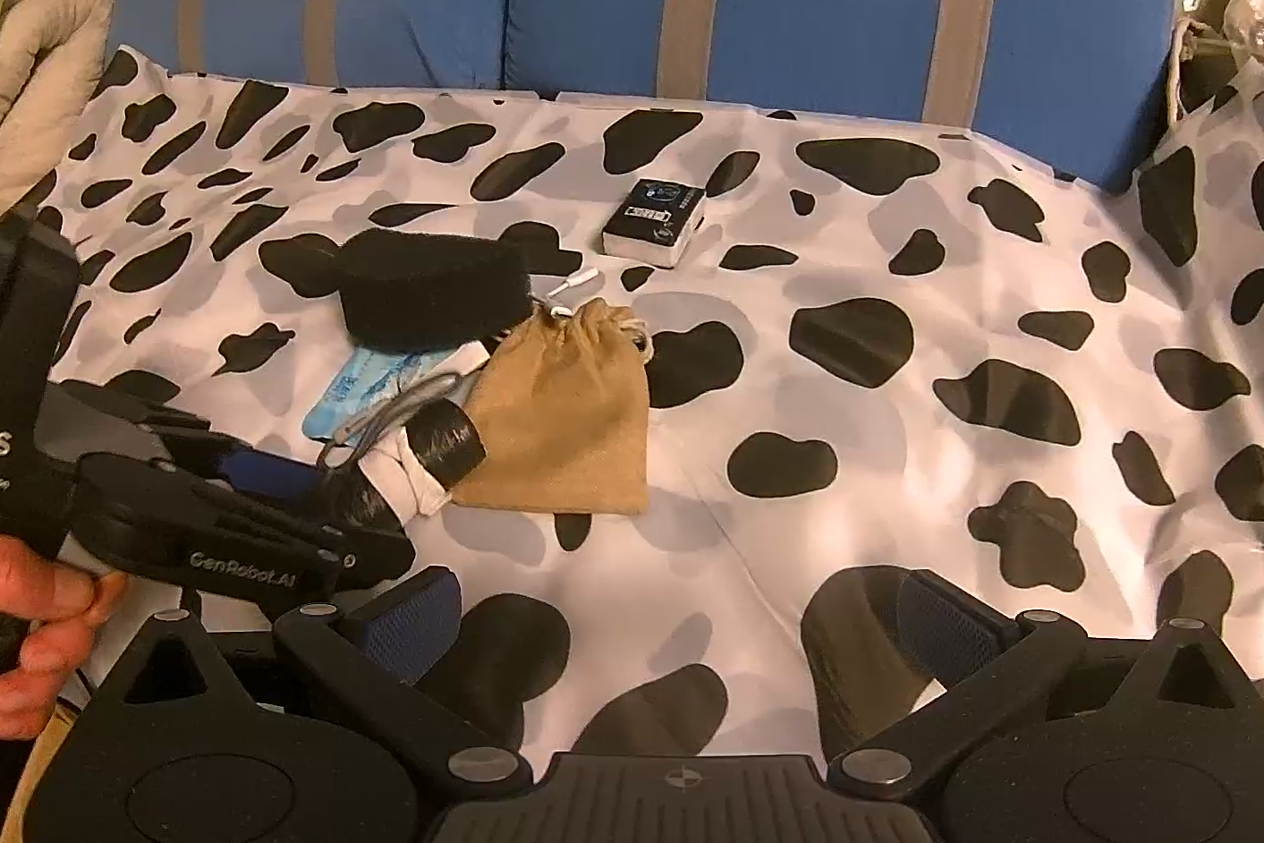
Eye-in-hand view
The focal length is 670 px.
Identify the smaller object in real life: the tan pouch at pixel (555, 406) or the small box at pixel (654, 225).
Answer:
the small box
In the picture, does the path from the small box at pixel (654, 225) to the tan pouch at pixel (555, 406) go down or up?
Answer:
down
